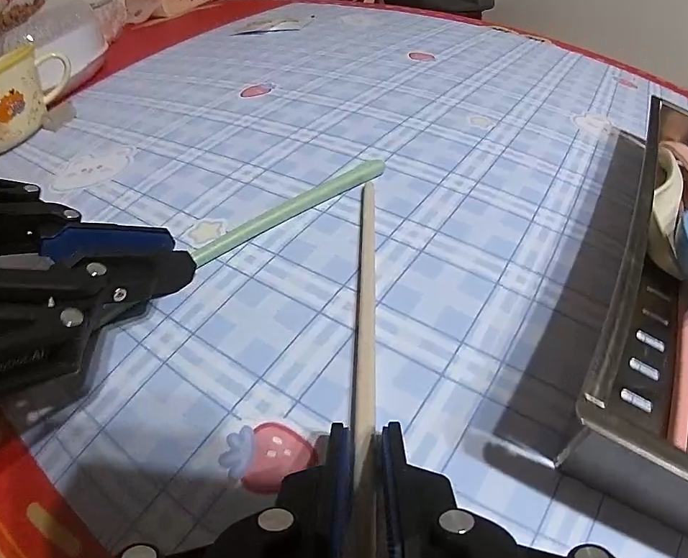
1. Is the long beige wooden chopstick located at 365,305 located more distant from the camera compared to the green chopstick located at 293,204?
No.
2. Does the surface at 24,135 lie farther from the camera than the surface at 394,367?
Yes.
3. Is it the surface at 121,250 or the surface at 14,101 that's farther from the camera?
Looks like the surface at 14,101.
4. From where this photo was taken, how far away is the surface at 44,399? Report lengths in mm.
Around 142 mm.
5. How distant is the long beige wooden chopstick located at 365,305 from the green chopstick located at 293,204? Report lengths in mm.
Around 70 mm, point to point.
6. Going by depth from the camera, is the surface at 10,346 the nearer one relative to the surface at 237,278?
Yes.
